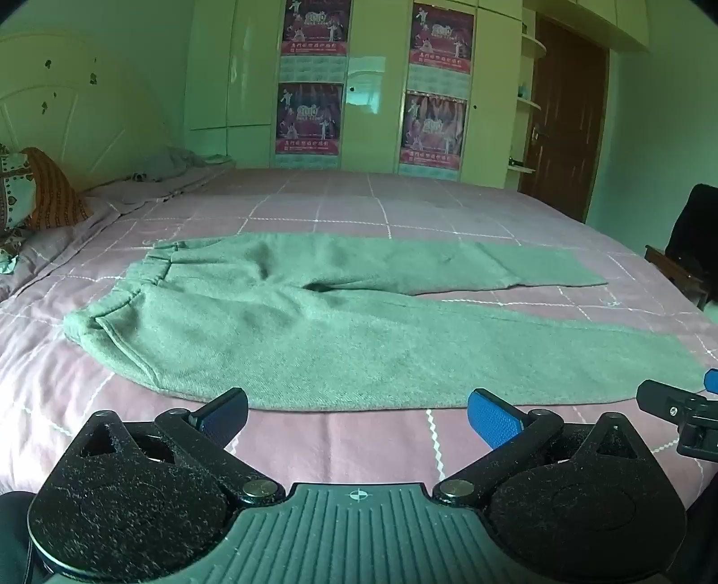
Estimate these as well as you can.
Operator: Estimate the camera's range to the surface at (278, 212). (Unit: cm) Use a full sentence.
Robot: The surface at (278, 212) lies at roughly 73.1 cm from the camera.
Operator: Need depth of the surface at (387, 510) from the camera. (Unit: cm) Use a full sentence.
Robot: The camera sees the surface at (387, 510) at a depth of 5.5 cm.
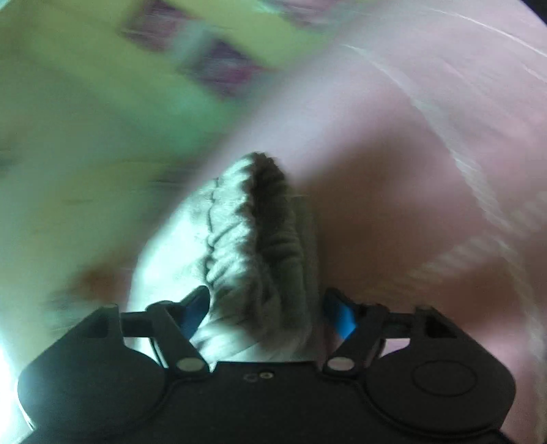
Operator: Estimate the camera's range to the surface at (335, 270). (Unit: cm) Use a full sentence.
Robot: The surface at (335, 270) lies at roughly 17.1 cm from the camera.
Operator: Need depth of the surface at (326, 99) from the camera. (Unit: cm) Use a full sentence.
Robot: The camera sees the surface at (326, 99) at a depth of 36.0 cm.
